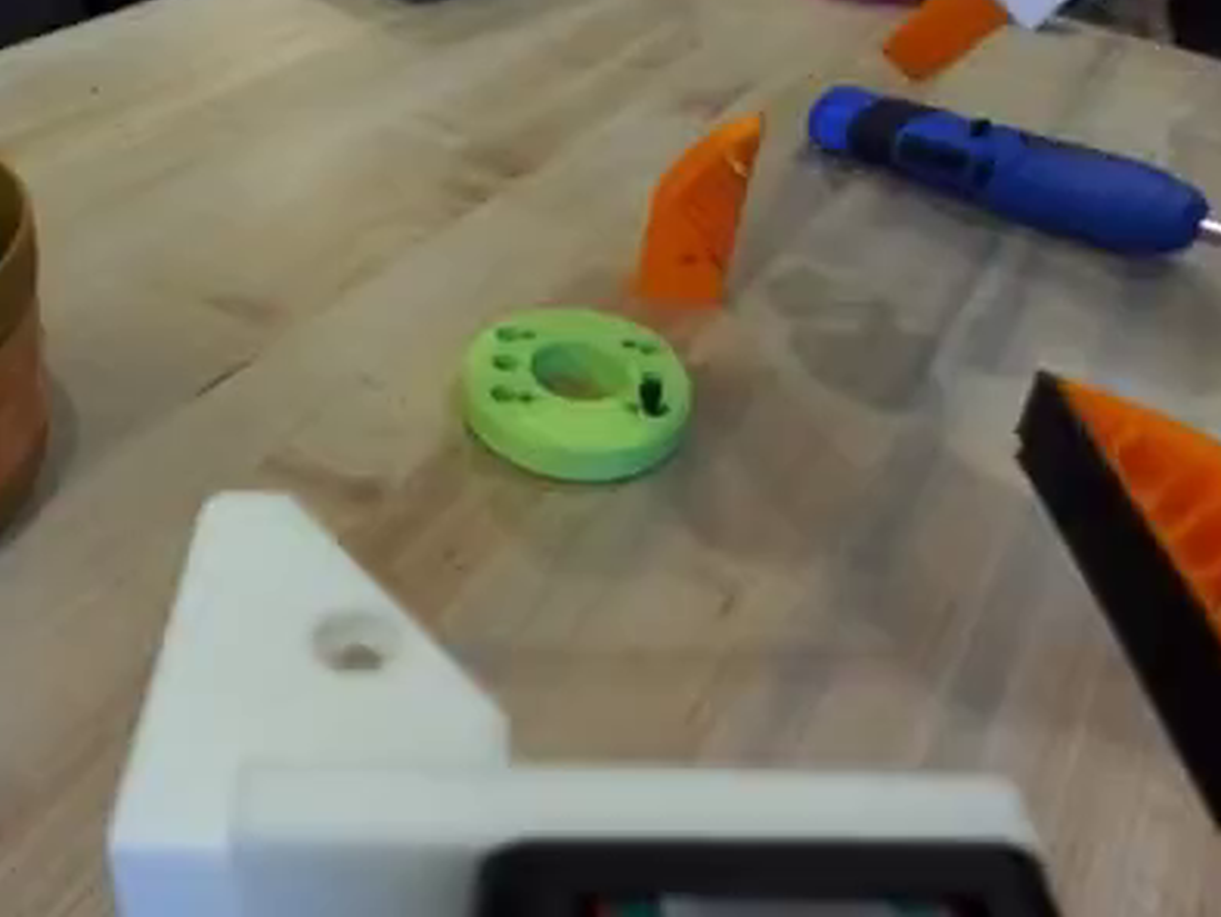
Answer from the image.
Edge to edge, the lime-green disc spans 3.4 inches.
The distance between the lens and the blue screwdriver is 22.7 inches.
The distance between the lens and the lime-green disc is 18.0 inches.
